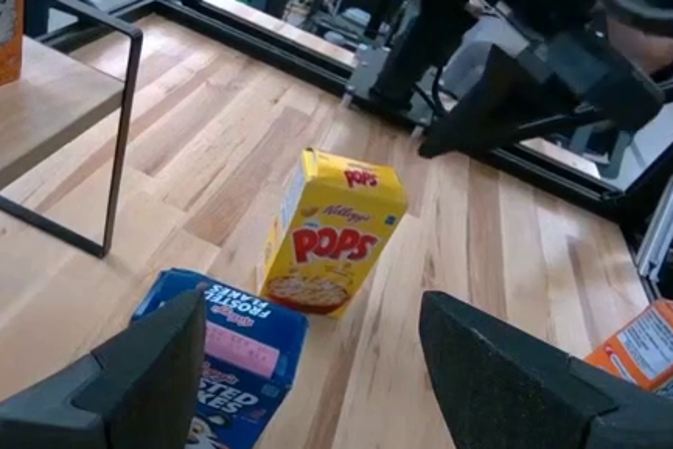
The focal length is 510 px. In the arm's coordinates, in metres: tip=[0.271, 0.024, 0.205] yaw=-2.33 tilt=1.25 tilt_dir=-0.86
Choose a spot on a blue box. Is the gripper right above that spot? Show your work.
Blue box: at (224, 364)
Going straight down, the gripper lands: below the image
Offset right in the image ≈ -0.003 m
Offset up in the image ≈ 0.054 m
Image right, in the arm's axes = (cos(yaw), sin(yaw)) = (cos(-2.33), sin(-2.33)) = (-0.688, -0.725)
Image up, in the arm's axes = (-sin(yaw), cos(yaw)) = (0.725, -0.688)
Move = offset right × image right + offset up × image up = -0.003 × (-0.688, -0.725) + 0.054 × (0.725, -0.688) = (0.041, -0.035) m
New position = tip + move = (0.271, 0.024) + (0.041, -0.035) = (0.312, -0.011) m
Distance to move = √(0.041² + (-0.035)²) = 0.054 m
Lined up (within 0.02 m)? 0.054 ≥ 0.02, so no
